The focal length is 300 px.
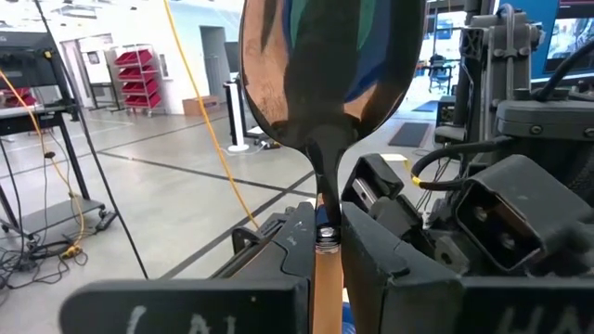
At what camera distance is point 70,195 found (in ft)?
8.610

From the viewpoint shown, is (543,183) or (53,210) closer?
(543,183)

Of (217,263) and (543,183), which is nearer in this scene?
(543,183)

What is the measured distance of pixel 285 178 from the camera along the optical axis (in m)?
3.308

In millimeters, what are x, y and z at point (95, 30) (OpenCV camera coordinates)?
(-3735, -2555, 5438)

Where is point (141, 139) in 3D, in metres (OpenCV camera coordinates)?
(-2.635, -0.502, 4.999)

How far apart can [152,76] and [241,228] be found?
6322mm

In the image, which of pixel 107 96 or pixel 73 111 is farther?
pixel 107 96

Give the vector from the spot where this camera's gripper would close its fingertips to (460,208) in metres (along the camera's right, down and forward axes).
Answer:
(0.086, 0.004, 0.068)

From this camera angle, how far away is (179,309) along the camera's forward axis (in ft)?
0.113

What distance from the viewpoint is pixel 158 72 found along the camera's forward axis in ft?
19.585

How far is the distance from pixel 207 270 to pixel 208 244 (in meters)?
0.293

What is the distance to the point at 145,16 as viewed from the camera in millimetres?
5612

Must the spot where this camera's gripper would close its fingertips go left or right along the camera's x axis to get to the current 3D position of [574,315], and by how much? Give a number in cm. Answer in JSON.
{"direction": "right", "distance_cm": 2.2}

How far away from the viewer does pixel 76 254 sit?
7.101 ft

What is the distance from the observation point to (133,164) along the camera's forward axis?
3.968m

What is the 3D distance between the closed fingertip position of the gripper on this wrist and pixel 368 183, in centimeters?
13.1

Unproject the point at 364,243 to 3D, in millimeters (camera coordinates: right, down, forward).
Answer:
(16, 19, 76)

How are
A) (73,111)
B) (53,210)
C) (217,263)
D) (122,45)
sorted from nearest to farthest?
(217,263), (73,111), (53,210), (122,45)

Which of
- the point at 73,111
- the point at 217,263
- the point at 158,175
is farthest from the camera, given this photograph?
the point at 158,175

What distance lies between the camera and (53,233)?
2.311m

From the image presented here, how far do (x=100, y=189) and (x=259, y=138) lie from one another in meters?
2.230

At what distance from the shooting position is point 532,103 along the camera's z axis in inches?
8.19

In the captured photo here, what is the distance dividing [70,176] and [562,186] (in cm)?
366.5

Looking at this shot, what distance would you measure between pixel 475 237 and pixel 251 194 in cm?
288.2

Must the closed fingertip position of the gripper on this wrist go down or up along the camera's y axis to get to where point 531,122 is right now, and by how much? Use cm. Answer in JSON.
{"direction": "up", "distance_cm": 5.0}

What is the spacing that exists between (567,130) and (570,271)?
93mm
